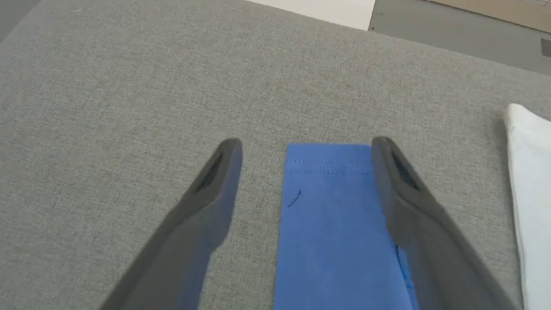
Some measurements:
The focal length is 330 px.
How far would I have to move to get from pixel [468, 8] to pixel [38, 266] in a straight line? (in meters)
about 0.879 m
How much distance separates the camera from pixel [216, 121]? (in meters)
about 0.232 m
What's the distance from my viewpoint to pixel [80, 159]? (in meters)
about 0.223 m
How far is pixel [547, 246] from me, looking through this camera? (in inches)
about 7.7 in
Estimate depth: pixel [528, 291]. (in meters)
about 0.188 m
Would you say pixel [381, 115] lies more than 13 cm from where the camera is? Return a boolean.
true
